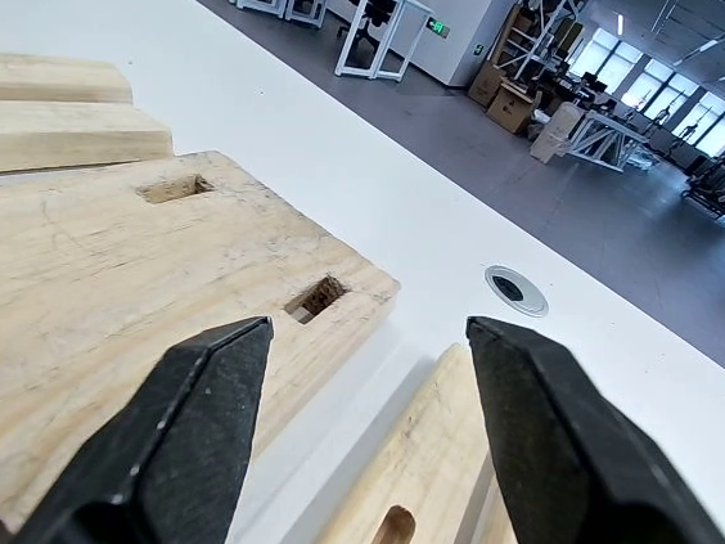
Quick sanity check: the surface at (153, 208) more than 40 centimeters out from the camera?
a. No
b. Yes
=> a
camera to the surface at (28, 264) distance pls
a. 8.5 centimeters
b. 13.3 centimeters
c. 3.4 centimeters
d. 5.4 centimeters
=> b
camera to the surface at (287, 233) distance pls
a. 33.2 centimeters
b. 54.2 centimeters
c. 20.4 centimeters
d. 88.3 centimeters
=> c
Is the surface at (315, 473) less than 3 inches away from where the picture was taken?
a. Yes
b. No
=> b
